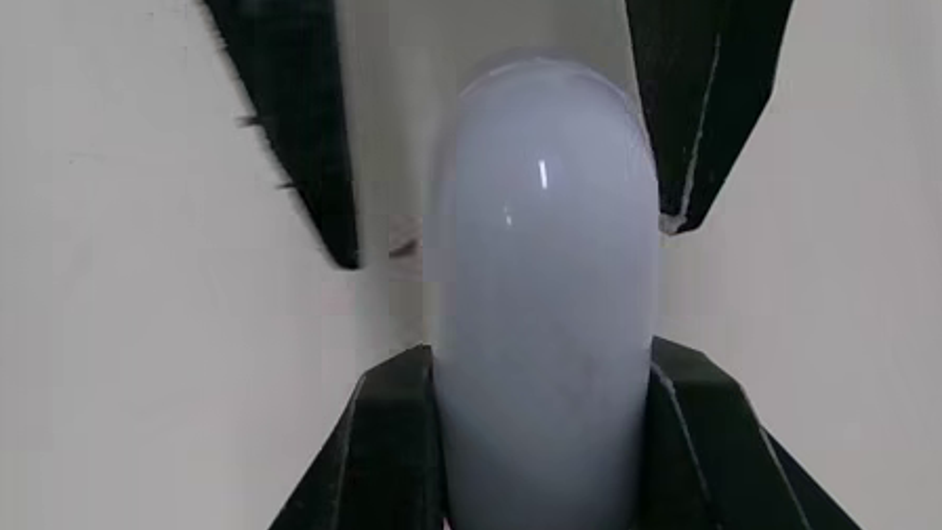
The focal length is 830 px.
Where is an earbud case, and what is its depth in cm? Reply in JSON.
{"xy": [545, 259], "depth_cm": 7.0}
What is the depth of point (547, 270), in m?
0.07
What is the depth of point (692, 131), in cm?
8.3
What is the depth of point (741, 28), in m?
0.08
